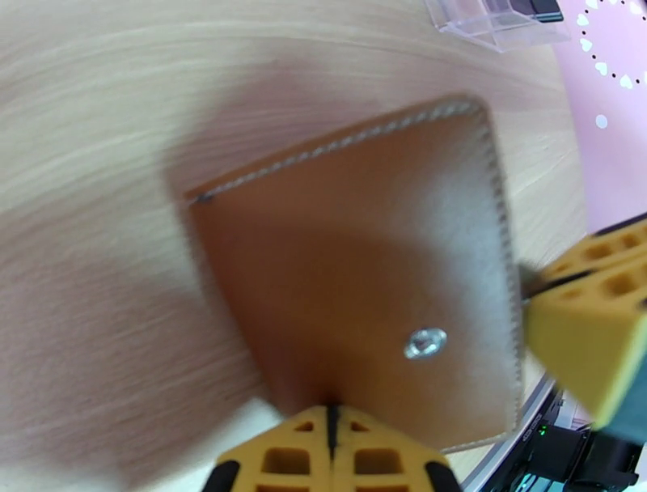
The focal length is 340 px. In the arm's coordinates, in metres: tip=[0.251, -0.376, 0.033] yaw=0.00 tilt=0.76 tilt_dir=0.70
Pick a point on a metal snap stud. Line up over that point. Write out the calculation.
Metal snap stud: at (424, 343)
Going straight down, the gripper lands at: (289, 392)
Gap right in the picture ≈ 0.010 m
Gap up in the picture ≈ 0.027 m
Picture right, in the arm's axes = (cos(yaw), sin(yaw)) = (cos(0.00), sin(0.00)) = (1.000, 0.000)
Picture up, in the arm's axes = (-sin(yaw), cos(yaw)) = (0.000, 1.000)
Move = gap right × picture right + gap up × picture up = 0.010 × (1.000, 0.000) + 0.027 × (0.000, 1.000) = (0.010, 0.027) m
Goal = tip + move = (0.251, -0.376) + (0.010, 0.027) = (0.261, -0.349) m
Distance to move = √(0.010² + 0.027²) = 0.029 m
Already lined up (within 0.02 m)? 0.029 ≥ 0.02, so no
